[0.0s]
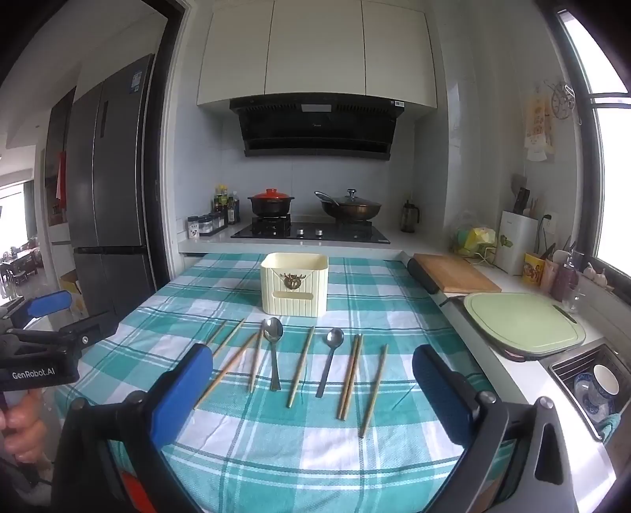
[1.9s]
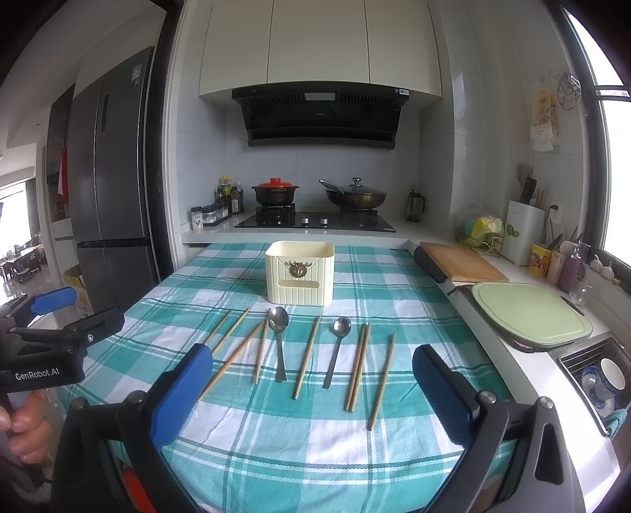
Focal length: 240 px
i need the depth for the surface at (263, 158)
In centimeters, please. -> ~141.6 cm
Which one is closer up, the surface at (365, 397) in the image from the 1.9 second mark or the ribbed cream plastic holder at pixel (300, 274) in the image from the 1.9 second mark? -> the surface at (365, 397) in the image from the 1.9 second mark
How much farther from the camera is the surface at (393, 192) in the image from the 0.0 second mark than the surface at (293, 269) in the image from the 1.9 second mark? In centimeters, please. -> 89.3 cm
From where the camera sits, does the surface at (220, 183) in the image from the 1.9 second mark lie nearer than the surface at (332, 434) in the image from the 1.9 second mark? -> no
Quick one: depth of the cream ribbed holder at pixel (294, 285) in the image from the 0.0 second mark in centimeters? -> ~56.7 cm
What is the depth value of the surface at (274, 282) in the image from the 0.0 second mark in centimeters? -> ~56.9 cm
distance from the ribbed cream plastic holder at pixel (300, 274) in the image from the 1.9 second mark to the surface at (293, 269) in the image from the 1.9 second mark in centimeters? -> ~2.0 cm
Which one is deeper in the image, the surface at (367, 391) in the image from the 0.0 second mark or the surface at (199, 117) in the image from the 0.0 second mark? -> the surface at (199, 117) in the image from the 0.0 second mark
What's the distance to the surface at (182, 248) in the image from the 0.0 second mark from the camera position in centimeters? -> ~104.9 cm
